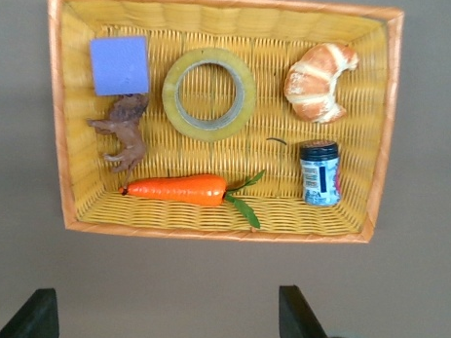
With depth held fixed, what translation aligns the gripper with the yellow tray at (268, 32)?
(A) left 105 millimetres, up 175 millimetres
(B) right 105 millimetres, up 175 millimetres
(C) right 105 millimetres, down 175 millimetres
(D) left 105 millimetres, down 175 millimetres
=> (B)
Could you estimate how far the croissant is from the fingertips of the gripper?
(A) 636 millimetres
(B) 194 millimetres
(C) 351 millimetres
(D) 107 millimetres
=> (C)
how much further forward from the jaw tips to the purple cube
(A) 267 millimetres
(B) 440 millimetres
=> (A)
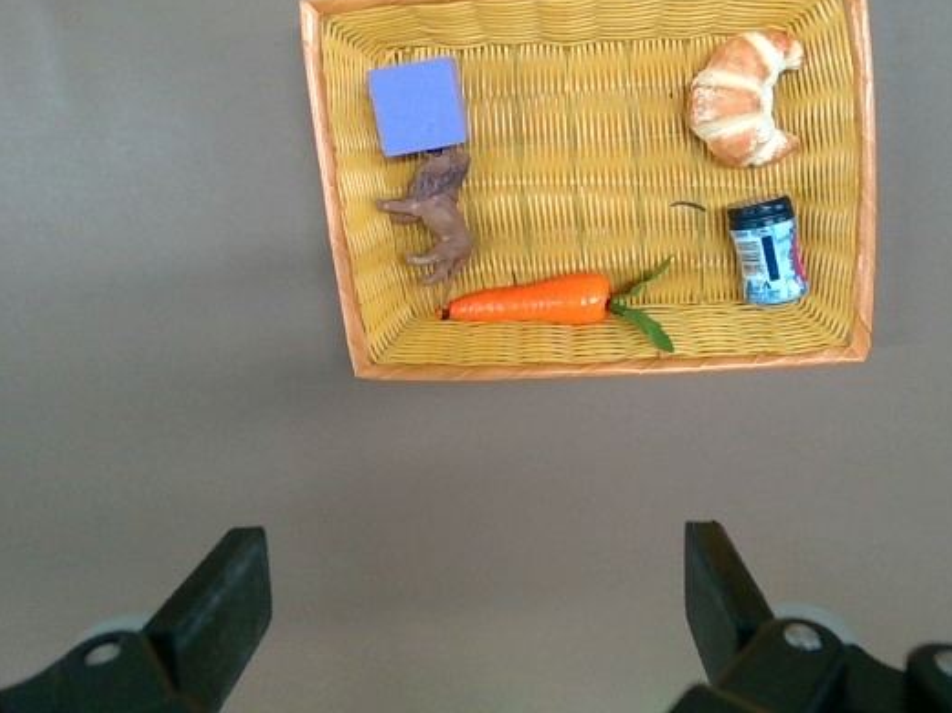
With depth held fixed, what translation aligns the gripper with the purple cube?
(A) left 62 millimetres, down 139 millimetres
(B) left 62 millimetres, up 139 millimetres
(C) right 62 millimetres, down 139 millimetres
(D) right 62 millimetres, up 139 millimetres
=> (B)
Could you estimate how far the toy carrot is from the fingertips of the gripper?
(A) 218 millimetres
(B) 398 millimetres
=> (B)
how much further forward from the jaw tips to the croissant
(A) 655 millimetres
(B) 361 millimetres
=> (B)
